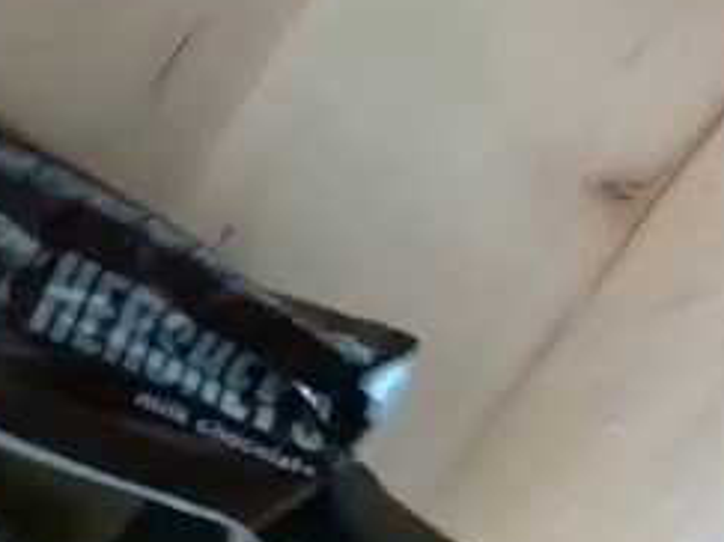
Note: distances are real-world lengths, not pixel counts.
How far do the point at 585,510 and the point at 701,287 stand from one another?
0.097 ft

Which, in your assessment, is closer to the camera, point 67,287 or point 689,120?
point 67,287

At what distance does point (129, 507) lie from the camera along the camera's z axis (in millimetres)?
95

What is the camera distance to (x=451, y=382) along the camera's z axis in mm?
114

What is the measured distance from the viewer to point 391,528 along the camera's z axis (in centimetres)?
8.7

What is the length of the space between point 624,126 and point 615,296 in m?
0.019

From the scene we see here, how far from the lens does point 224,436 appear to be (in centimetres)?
8.3

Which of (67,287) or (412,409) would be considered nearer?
(67,287)

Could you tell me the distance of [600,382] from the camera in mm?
119

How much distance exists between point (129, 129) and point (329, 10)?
0.94 inches

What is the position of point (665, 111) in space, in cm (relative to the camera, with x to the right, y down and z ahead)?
(3.2, -1.7, 11.5)

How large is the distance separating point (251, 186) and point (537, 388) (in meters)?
0.041

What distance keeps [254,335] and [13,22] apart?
1.59 inches

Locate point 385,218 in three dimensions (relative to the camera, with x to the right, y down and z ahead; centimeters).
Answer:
(0.2, -0.6, 10.8)

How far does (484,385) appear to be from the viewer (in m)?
0.115

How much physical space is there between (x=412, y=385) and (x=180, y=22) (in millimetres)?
47

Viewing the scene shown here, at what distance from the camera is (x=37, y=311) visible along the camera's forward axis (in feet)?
0.261

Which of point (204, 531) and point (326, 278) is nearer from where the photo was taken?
point (204, 531)

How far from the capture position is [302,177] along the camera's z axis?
10.5cm

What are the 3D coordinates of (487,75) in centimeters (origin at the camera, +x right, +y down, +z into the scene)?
(1.3, -2.0, 10.8)

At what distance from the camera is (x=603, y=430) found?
0.120 m
